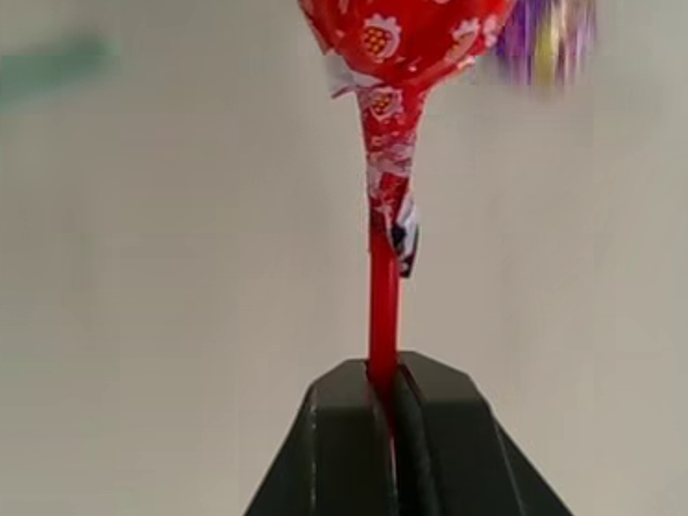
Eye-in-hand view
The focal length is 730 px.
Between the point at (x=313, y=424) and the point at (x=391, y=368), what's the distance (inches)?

I get 0.7 inches.

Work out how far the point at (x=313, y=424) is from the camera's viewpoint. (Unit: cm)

Close to 7.3 centimetres.

